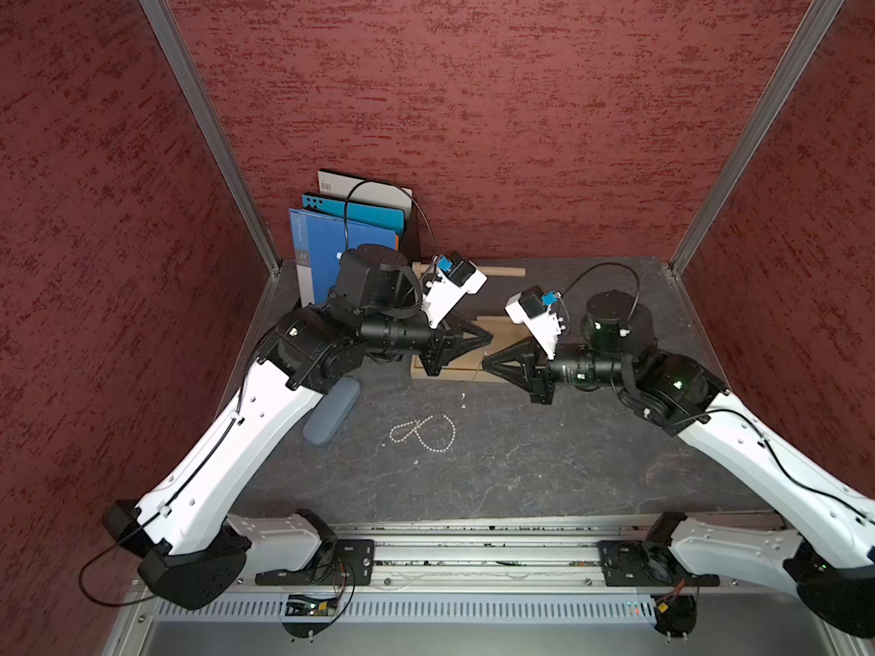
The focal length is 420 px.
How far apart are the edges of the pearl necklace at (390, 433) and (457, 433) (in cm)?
14.5
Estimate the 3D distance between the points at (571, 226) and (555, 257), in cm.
11.6
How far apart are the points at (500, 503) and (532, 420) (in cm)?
18.9
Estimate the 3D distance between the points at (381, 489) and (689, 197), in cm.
102.6
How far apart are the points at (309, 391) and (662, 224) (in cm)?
108.3
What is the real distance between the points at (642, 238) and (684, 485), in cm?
66.0
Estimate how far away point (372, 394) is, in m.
0.97
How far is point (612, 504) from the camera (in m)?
0.82
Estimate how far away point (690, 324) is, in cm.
113.7
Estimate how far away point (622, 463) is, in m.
0.88
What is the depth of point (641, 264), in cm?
123.8
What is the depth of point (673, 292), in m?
1.21
